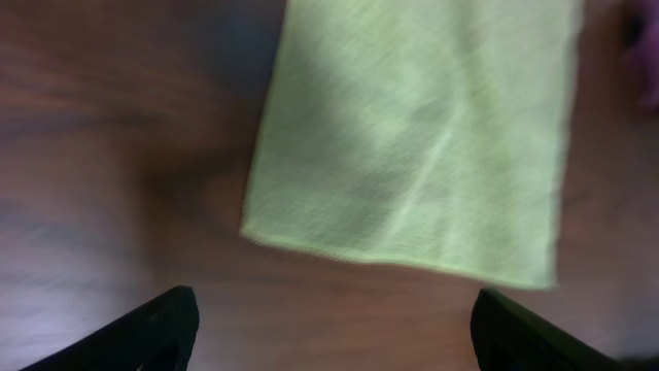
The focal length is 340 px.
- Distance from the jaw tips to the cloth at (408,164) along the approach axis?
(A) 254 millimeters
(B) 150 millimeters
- B
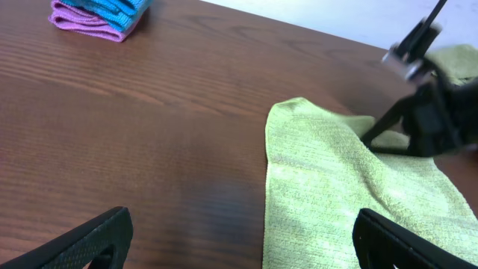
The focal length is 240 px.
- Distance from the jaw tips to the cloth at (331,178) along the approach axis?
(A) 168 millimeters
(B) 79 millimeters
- A
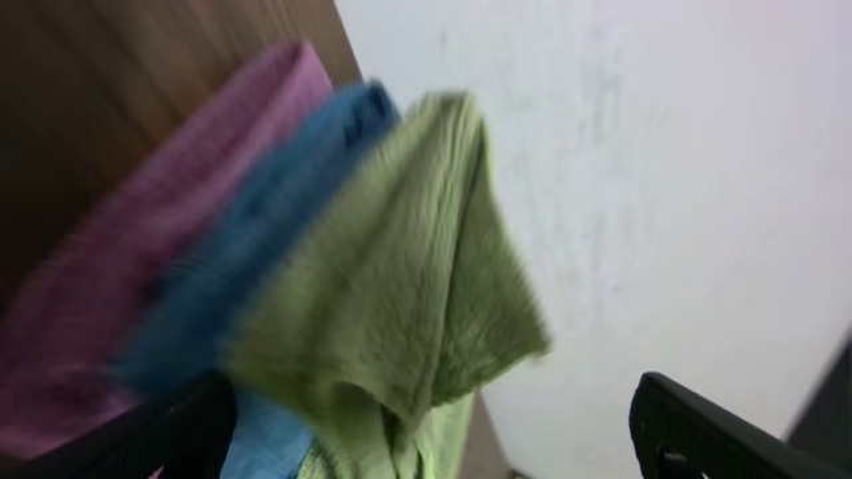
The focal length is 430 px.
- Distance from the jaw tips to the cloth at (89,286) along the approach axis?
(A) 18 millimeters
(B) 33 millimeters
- B
